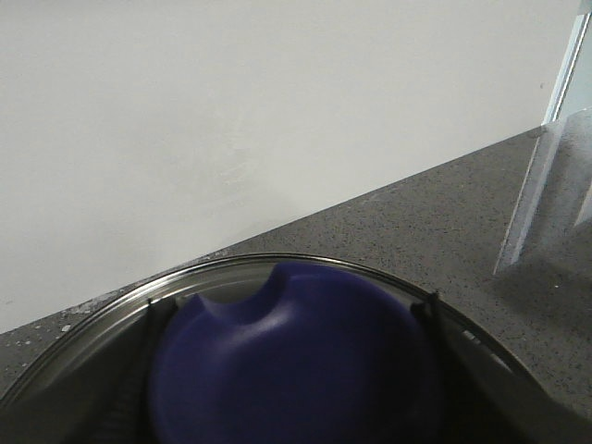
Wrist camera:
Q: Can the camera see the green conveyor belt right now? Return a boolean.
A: false
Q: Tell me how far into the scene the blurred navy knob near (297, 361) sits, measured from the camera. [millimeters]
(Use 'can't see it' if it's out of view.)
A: roughly 106 millimeters
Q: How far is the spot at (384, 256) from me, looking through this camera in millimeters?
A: roughly 433 millimeters
